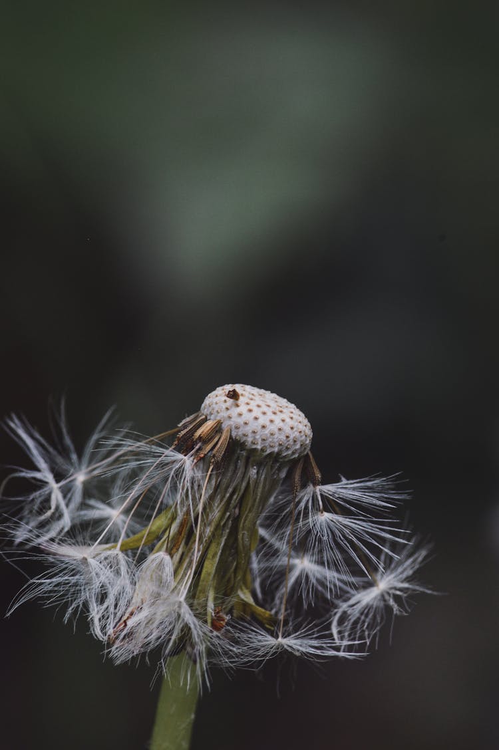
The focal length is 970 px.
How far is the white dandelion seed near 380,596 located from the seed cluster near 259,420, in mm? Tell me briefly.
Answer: Straight line: 27 mm.
